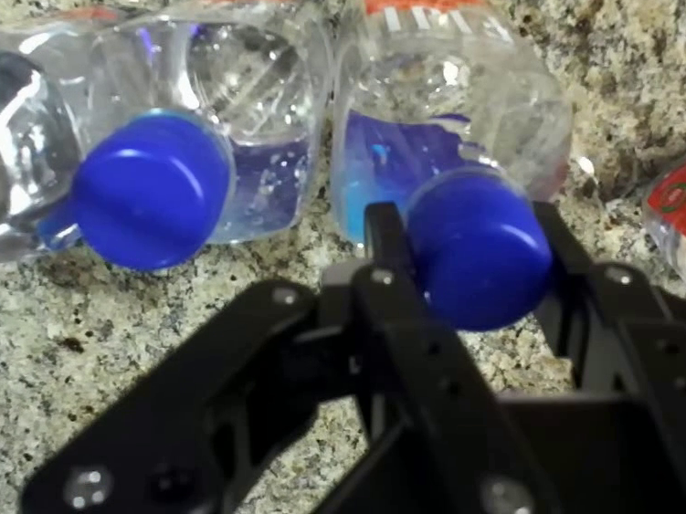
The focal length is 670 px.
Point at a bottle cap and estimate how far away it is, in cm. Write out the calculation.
Pixel: (480, 247)
Endpoints: (445, 180), (511, 324)
Apparent size = sqrt((511 - 445)**2 + (324 - 180)**2) = 158 px
True size ~ 3.5 cm
Distance from the camera = focal length * true size / apparent size = 670 * 3.5 / 158 = 14.8 cm
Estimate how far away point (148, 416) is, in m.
0.089
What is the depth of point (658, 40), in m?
0.298
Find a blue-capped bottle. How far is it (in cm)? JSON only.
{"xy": [196, 177], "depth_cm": 13.8}
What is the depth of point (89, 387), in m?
0.371
